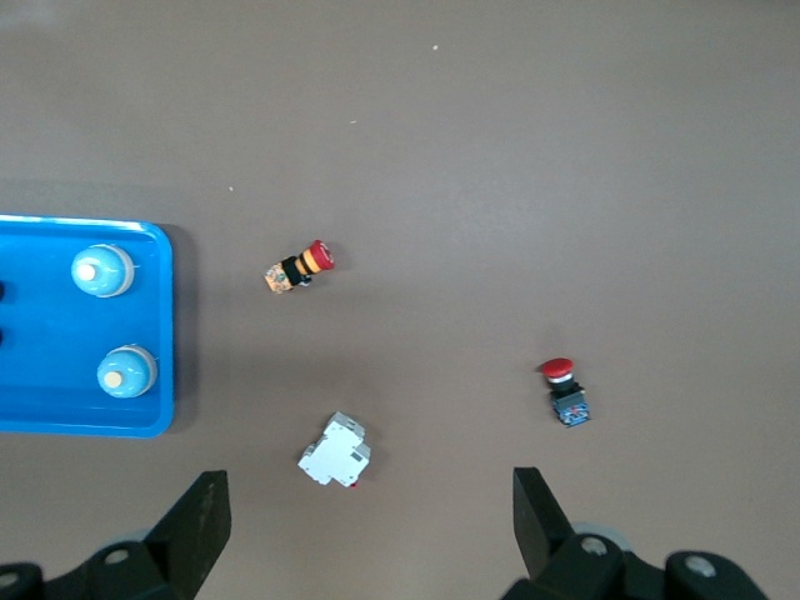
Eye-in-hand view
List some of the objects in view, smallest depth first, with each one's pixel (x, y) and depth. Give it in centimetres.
blue bottle: [101, 270]; 55.5 cm
blue bottle: [128, 371]; 56.9 cm
white toy block: [341, 454]; 58.4 cm
blue tray: [55, 335]; 60.2 cm

